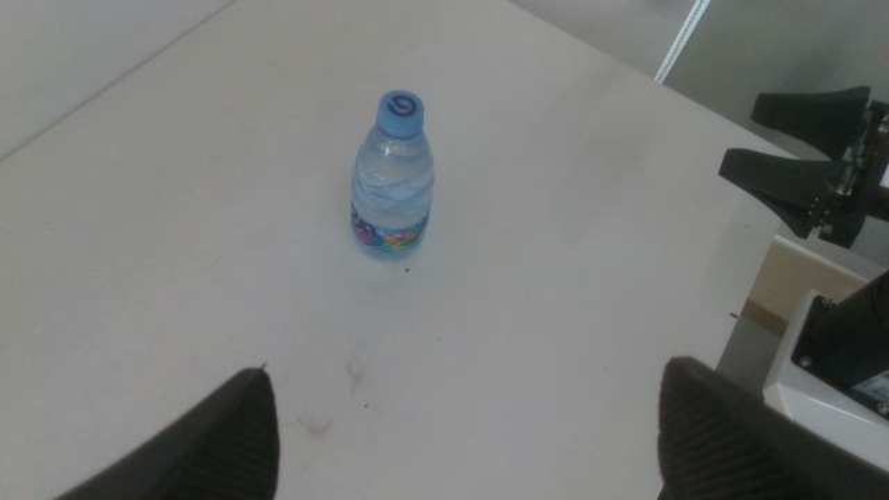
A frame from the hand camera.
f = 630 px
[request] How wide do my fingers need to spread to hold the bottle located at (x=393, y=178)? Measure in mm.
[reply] 60
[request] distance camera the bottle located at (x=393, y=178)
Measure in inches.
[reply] 18.2
